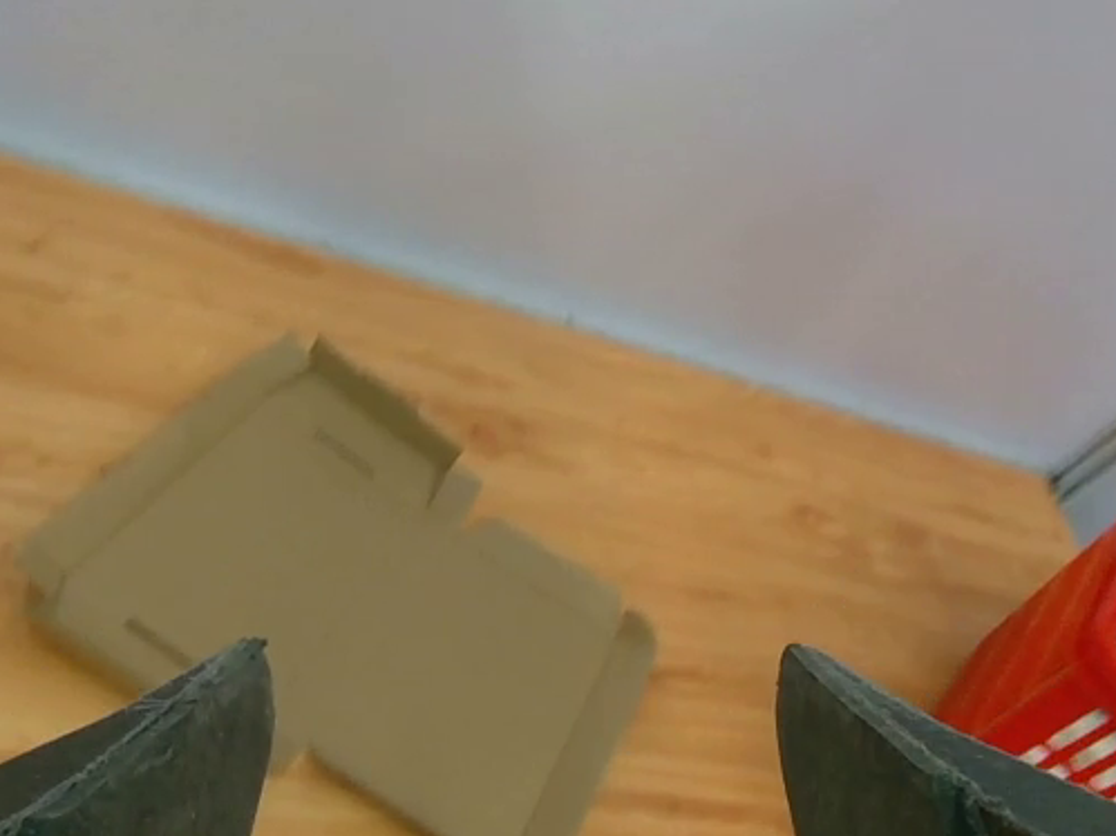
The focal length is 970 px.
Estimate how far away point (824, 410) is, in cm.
95.6
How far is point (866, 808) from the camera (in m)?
0.110
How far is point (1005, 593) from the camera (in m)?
0.909
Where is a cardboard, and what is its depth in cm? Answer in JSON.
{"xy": [267, 526], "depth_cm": 61.2}
